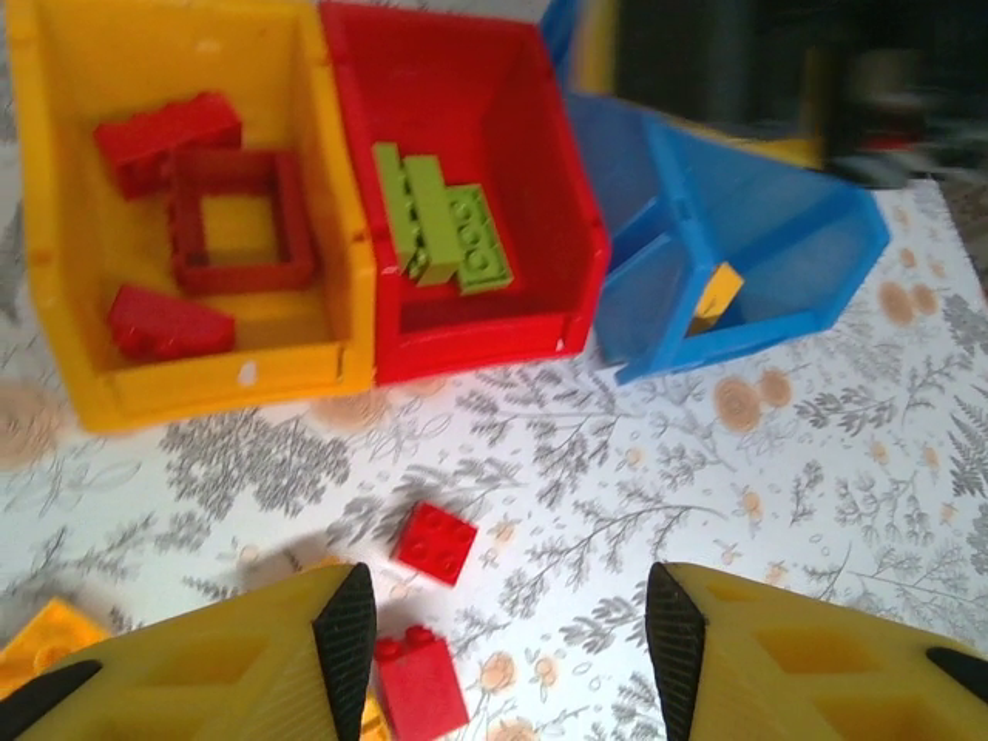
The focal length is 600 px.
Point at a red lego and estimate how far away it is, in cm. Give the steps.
Position in the image: (420, 687)
Edges: (383, 694), (454, 673)
Size in the image = sqrt((454 - 383)**2 + (694 - 673)**2) = 74 px
Real size ~ 3.2 cm
Depth = focal length * real size / size in the image = 600 * 3.2 / 74 = 25.9 cm
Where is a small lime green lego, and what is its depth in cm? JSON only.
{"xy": [485, 270], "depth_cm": 34.8}
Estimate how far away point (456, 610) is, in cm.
30.5
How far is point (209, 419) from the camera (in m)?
0.286
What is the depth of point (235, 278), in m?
0.285
